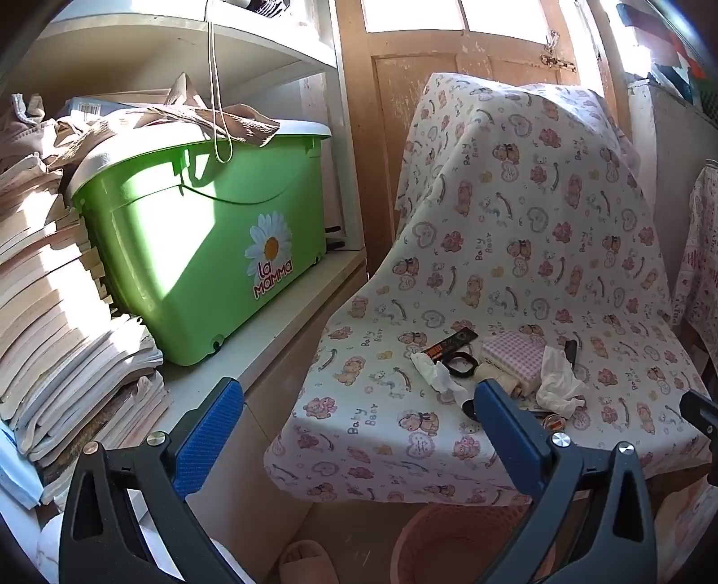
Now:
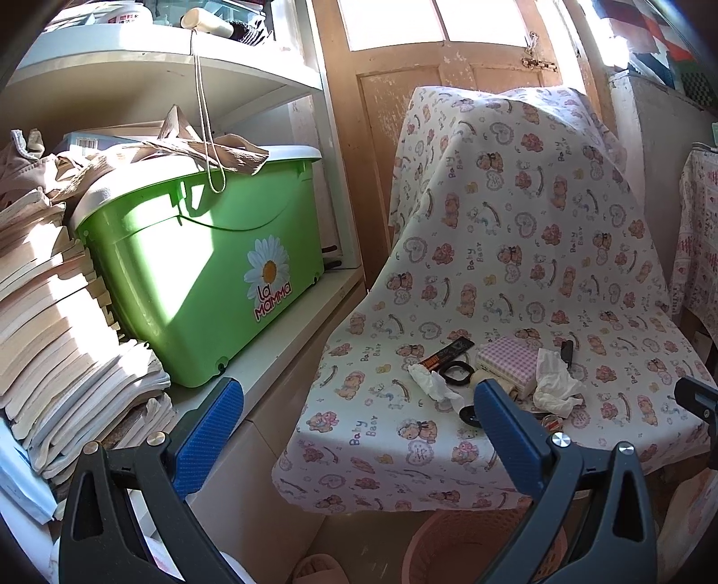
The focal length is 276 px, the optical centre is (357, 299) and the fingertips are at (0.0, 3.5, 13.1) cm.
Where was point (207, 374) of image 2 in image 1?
[201, 352]
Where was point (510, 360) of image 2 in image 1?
[515, 355]
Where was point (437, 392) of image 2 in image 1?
[441, 383]
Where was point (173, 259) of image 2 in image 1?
[172, 231]
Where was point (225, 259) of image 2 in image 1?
[227, 233]
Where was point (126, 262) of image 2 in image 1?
[122, 232]
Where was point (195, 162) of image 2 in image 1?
[201, 130]
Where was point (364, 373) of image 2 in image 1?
[364, 358]
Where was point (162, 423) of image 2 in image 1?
[152, 403]
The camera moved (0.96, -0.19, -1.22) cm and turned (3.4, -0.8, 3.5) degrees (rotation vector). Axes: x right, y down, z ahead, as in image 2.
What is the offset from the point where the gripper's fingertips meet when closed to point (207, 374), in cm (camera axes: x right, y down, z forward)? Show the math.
Match in image 1: (201, 352)
Lens distortion: too large to triangulate
Depth ~ 30.3 cm
Right of the camera ~ -19.0 cm
Down from the camera ~ 9.5 cm
From the fingertips = (right, down, depth) - fingertips = (-19.0, 9.5, 30.3) - (0.0, 3.5, 13.1) = (-19.0, 6.0, 17.2) cm
Between the fingers? no
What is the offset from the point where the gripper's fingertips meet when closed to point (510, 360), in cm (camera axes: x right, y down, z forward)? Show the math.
Match in image 1: (515, 355)
Lens distortion: too large to triangulate
Depth ~ 25.2 cm
Right of the camera ~ 16.0 cm
Down from the camera ~ 6.3 cm
From the fingertips = (right, down, depth) - fingertips = (16.0, 6.3, 25.2) - (0.0, 3.5, 13.1) = (16.0, 2.8, 12.1) cm
Between the fingers? no
